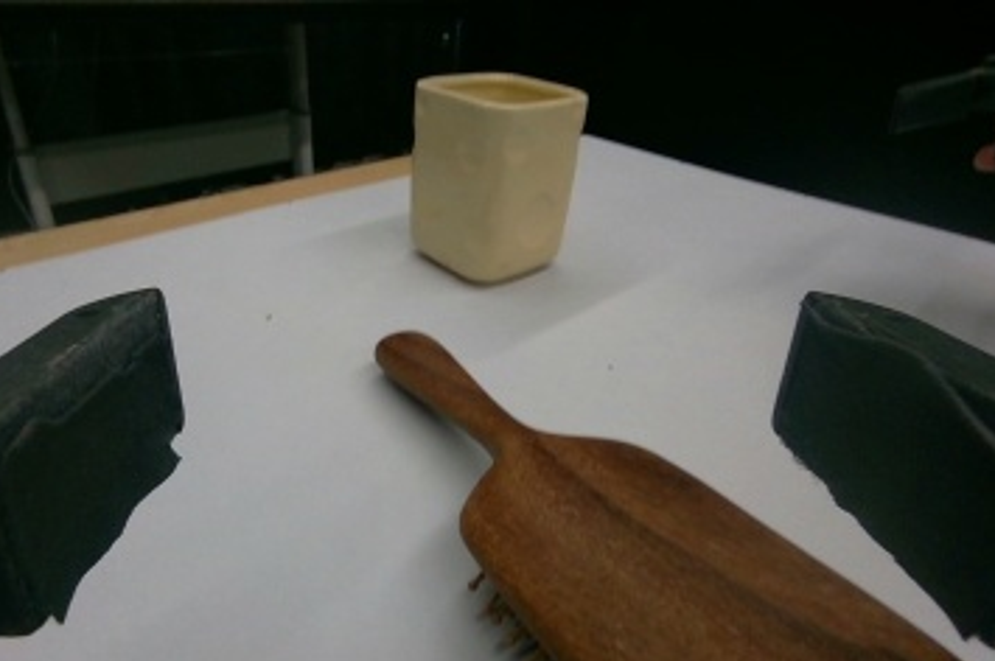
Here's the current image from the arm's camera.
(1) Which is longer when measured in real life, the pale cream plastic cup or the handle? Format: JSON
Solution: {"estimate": "pale cream plastic cup"}
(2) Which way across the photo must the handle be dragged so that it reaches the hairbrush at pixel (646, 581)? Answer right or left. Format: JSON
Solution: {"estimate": "right"}
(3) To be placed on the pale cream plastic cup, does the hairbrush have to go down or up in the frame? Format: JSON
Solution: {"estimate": "up"}
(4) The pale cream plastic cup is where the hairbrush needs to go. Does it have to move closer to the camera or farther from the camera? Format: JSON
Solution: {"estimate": "farther"}
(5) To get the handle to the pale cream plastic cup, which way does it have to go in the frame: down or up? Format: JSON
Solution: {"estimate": "up"}
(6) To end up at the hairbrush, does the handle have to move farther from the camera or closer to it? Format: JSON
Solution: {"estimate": "closer"}
